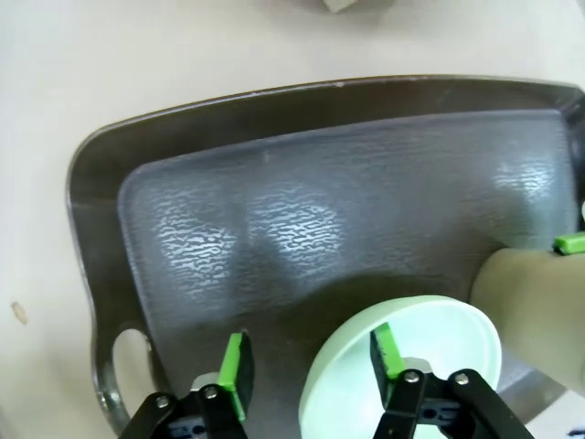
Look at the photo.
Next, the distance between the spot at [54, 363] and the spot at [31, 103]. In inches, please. Roughly 5.6 inches.
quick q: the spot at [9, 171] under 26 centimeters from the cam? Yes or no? Yes.
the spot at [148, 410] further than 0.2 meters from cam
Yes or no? No.
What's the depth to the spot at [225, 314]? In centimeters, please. Roughly 16.6 centimeters.
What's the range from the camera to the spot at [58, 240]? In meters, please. Roughly 0.139 meters.
